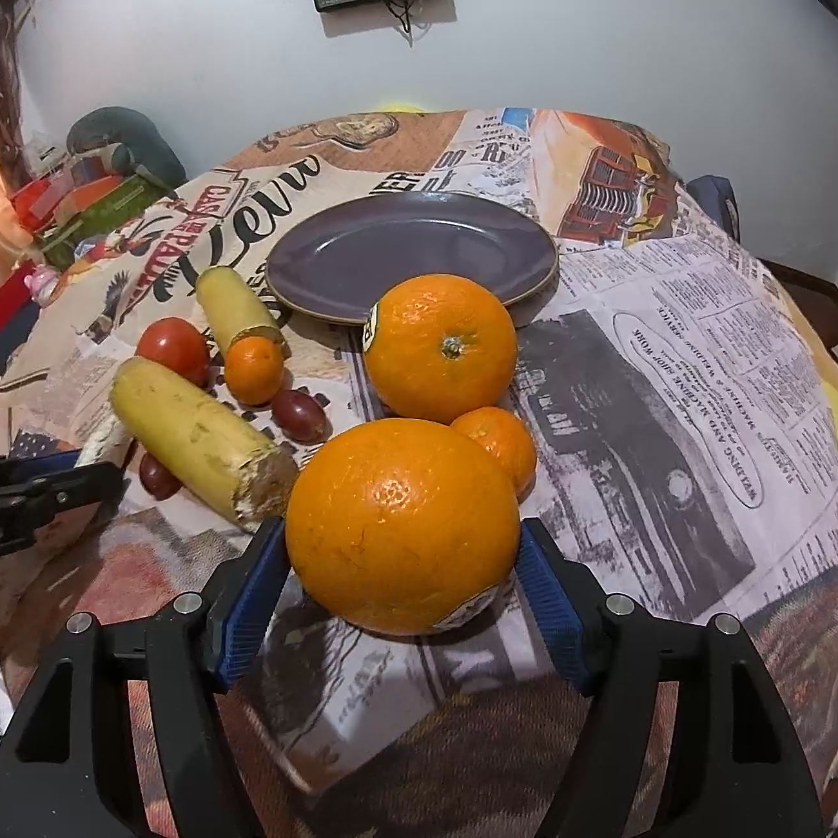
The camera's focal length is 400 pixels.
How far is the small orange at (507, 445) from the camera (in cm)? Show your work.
Actual size ≈ 3.2 cm
Edge pixels: (473, 410), (534, 473)
Apparent size = sqrt((534 - 473)^2 + (473 - 410)^2) = 88 px
Distance from the camera = focal length * actual size / apparent size = 400 * 3.2 / 88 = 14.5 cm
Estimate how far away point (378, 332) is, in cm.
14.7
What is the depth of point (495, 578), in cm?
9.5
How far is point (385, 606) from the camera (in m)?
0.090
